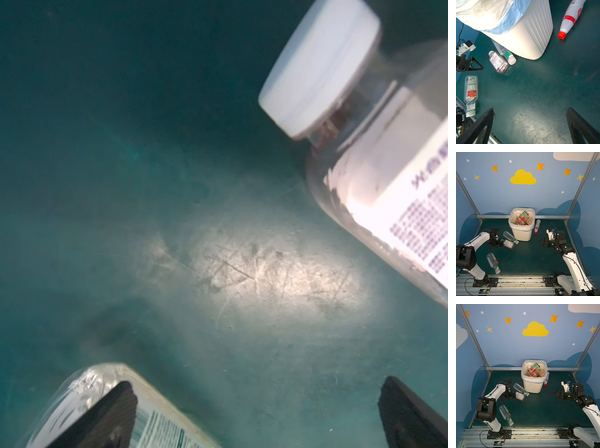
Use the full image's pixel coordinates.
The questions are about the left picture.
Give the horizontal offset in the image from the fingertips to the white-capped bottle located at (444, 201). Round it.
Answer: 7 centimetres right
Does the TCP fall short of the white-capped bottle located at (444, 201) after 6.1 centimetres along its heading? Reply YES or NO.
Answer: NO
